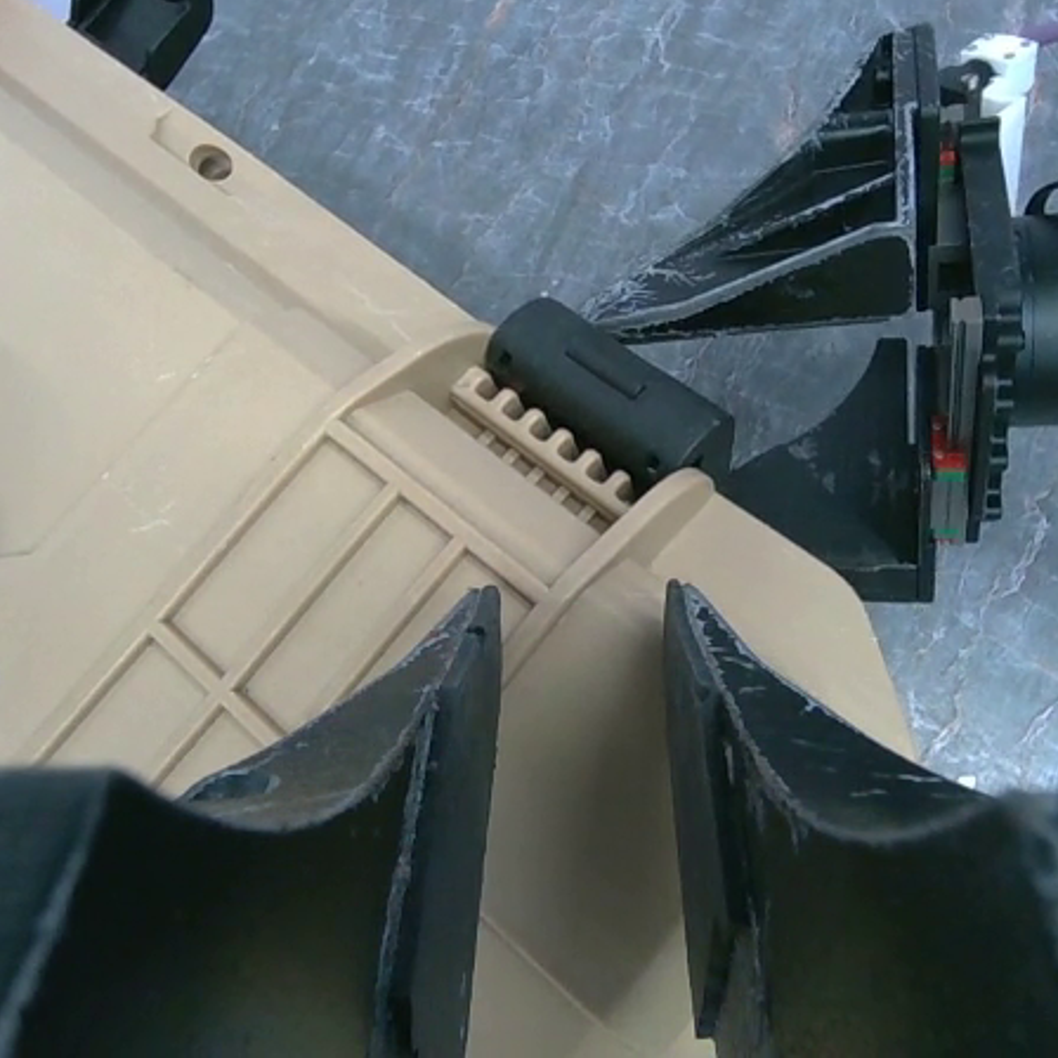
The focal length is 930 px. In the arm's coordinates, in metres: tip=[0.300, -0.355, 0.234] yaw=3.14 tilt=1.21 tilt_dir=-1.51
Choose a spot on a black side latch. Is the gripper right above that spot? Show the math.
Black side latch: at (142, 5)
Where the gripper would land: (585, 619)
Gap right in the picture ≈ -0.174 m
Gap up in the picture ≈ 0.244 m
Picture right, in the arm's axes = (cos(yaw), sin(yaw)) = (cos(3.14), sin(3.14)) = (-1.000, 0.002)
Picture up, in the arm's axes = (-sin(yaw), cos(yaw)) = (-0.002, -1.000)
Move = gap right · picture right + gap up · picture up = -0.174 · (-1.000, 0.002) + 0.244 · (-0.002, -1.000) = (0.174, -0.244) m
Goal = tip + move = (0.300, -0.355) + (0.174, -0.244) = (0.474, -0.599) m
Distance to move = √(0.174² + (-0.244)²) = 0.300 m
Lined up (within 0.02 m)? 0.300 ≥ 0.02, so no
